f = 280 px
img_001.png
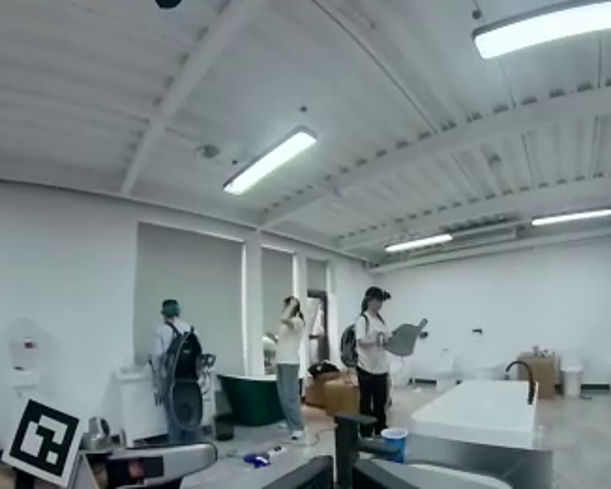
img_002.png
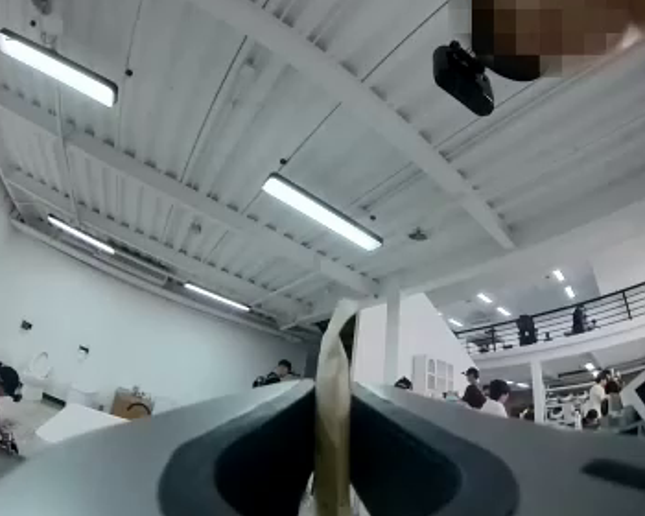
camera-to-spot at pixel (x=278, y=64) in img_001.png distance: 1.94 m
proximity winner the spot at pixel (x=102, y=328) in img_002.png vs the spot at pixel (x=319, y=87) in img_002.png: the spot at pixel (x=319, y=87) in img_002.png
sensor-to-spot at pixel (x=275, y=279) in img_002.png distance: 4.44 m
